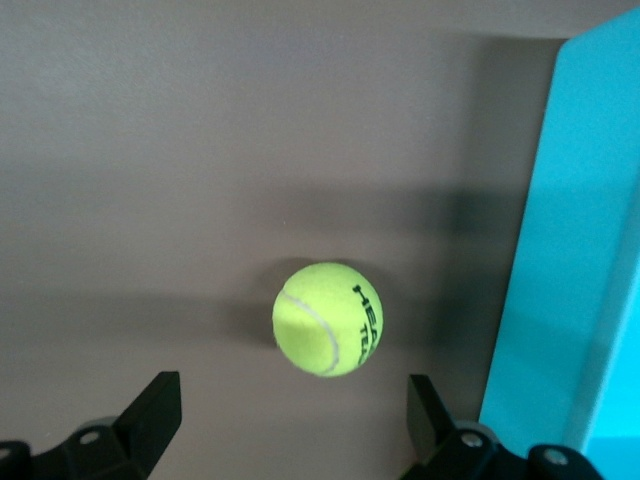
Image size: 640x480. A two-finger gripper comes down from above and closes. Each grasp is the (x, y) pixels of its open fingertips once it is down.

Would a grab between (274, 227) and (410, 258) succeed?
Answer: No

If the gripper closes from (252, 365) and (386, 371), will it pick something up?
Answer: No

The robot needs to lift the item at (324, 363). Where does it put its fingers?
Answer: [[255, 332], [394, 291]]

